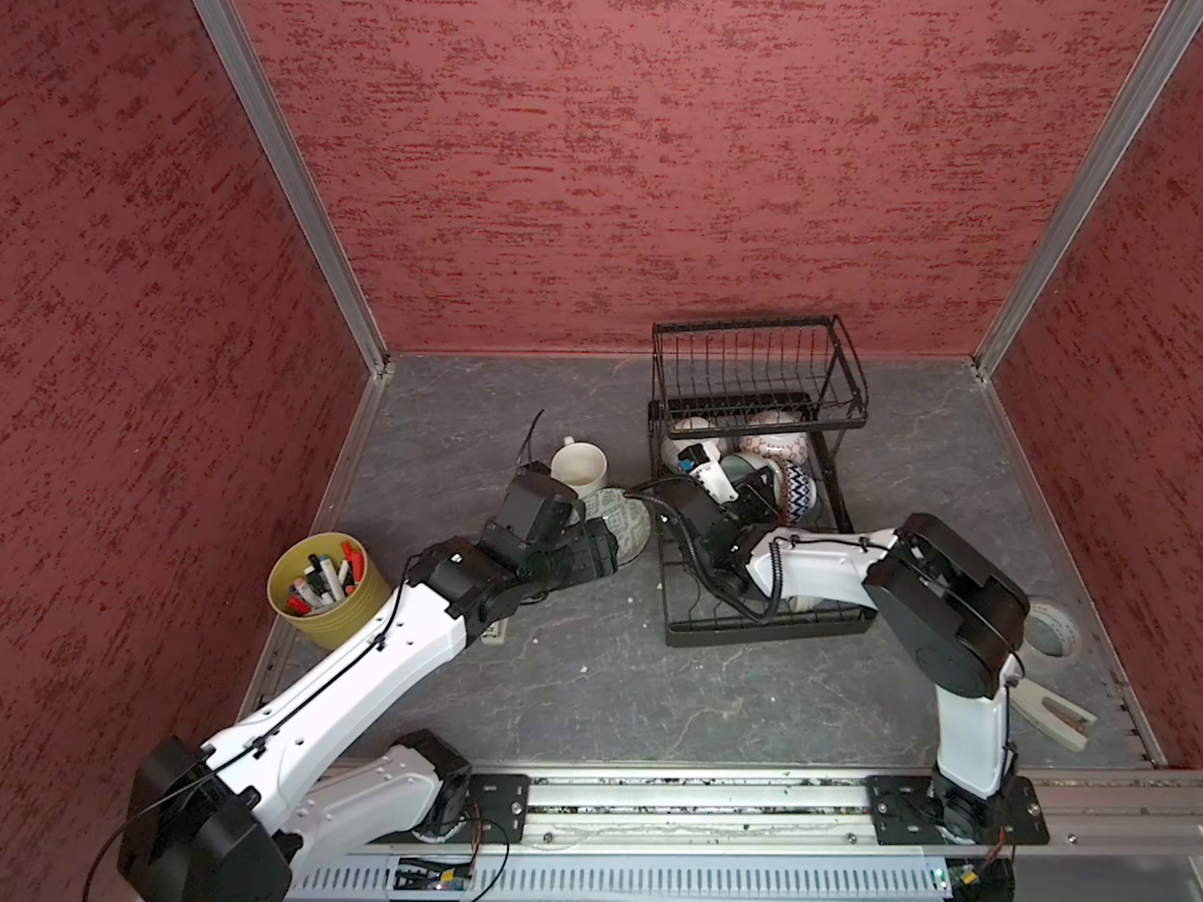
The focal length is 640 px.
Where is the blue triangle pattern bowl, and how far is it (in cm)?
(786, 448), 102.6 cm
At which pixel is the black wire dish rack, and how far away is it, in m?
(743, 376), 0.940 m
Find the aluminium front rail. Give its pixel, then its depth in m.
(1148, 811), 0.767 m
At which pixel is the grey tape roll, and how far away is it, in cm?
(1044, 627), 90.3 cm
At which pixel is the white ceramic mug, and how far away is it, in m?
(581, 465), 0.999 m
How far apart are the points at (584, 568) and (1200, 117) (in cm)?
94.2
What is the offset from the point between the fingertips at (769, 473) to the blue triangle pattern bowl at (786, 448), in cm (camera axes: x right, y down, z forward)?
4.5, -3.1, 10.0
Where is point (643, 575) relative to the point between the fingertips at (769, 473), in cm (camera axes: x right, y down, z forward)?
-18.3, 15.5, 2.8
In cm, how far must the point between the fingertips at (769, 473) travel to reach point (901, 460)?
30.7
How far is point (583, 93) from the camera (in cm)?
87.6
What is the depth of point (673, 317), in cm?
119.1
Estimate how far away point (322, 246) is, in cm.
105.0
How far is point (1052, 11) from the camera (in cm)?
81.0
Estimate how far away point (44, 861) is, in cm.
58.9
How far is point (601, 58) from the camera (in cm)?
84.2
